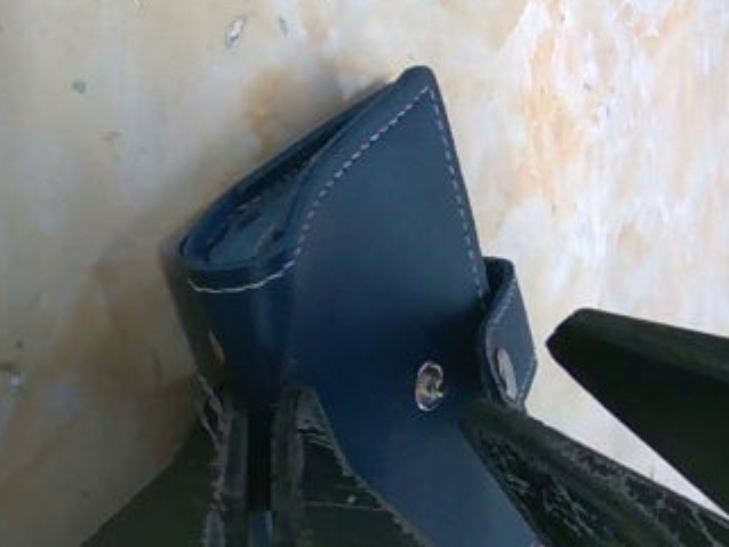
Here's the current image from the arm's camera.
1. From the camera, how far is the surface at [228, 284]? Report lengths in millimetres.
131 millimeters
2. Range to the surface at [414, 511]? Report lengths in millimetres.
166 millimeters
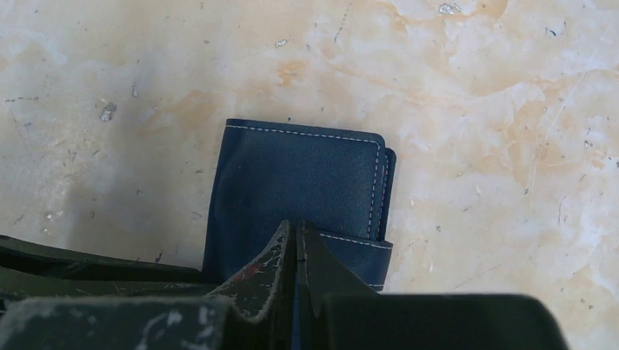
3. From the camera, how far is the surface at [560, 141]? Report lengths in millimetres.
193 millimeters
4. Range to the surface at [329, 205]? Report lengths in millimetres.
156 millimeters
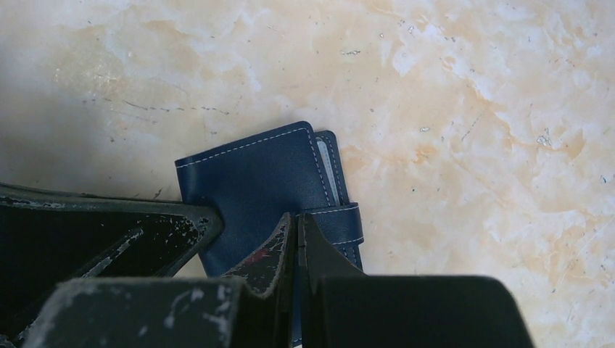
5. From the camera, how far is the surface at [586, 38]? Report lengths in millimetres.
209 millimeters
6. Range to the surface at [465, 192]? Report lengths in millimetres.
193 millimeters
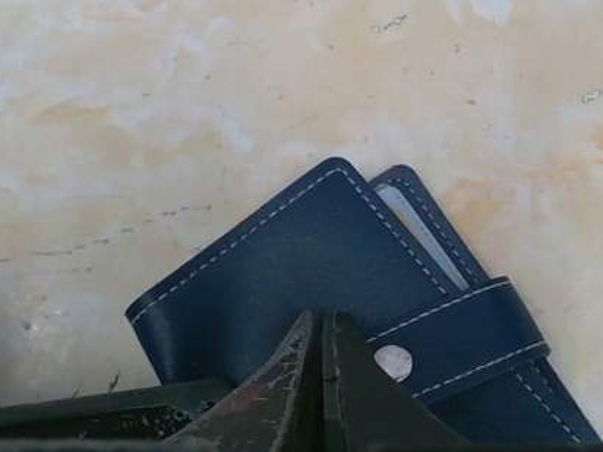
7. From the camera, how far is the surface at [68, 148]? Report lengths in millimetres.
183 millimeters
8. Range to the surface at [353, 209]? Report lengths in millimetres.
156 millimeters
